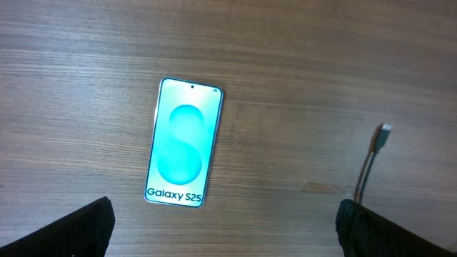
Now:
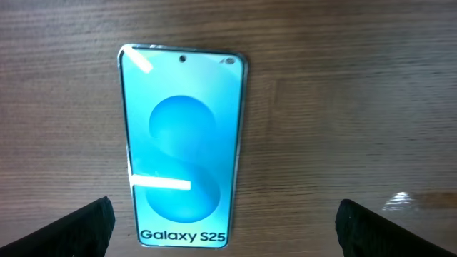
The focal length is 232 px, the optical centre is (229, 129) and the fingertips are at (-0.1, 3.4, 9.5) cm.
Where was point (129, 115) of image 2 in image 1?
[159, 112]
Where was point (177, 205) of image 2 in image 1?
[174, 172]
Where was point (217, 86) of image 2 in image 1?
[207, 102]
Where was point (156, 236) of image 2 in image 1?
[156, 194]
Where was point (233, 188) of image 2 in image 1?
[210, 164]
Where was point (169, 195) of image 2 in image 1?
[171, 164]
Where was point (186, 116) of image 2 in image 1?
[189, 116]
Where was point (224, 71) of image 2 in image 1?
[212, 95]
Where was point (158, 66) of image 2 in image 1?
[179, 88]
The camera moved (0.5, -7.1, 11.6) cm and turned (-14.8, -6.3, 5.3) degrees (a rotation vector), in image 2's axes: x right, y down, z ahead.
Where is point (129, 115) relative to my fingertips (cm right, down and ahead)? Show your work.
In image 1: (159, 112)
Lens distortion: small
With the camera's turn undone = (159, 112) rotated by (14.8, 6.3, -5.3) degrees = (179, 56)
Disparity in y = 56 - 115 = -59 px
Pixels from centre = 56 - 129 = -73 px
Depth = (focal length · move down - pixels from centre · move ahead) / disparity = (232 · (-7.1) - (-73) · 11.6) / (-59) = (-1647.2 - (-846.8)) / (-59) = -800.4 / (-59) = 13.6 cm
Right of the camera = (x - centre x) · depth / focal length = (129 - 229) · 13.6 / 232 = -5.9 cm
Down from the camera = (y - centre y) · depth / focal length = (115 - 129) · 13.6 / 232 = -0.8 cm
From the fingertips = (right, down, depth) - fingertips = (-5.9, -0.8, 13.6) - (-0.1, 3.4, 9.5) = (-5.8, -4.2, 4.1) cm
Would the fingertips close on that exact spot? no
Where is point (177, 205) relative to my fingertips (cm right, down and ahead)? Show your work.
In image 1: (174, 172)
Lens distortion: small
With the camera's turn undone = (174, 172) rotated by (14.8, 6.3, -5.3) degrees = (202, 115)
Disparity in y = 115 - 205 = -90 px
Pixels from centre = 115 - 129 = -14 px
Depth = (focal length · move down - pixels from centre · move ahead) / disparity = (232 · (-7.1) - (-14) · 11.6) / (-90) = (-1647.2 - (-162.4)) / (-90) = -1484.8 / (-90) = 16.5 cm
Right of the camera = (x - centre x) · depth / focal length = (177 - 229) · 16.5 / 232 = -3.7 cm
Down from the camera = (y - centre y) · depth / focal length = (205 - 129) · 16.5 / 232 = 5.4 cm
From the fingertips = (right, down, depth) - fingertips = (-3.7, 5.4, 16.5) - (-0.1, 3.4, 9.5) = (-3.6, 2.0, 7.0) cm
Would the fingertips close on that exact spot? no
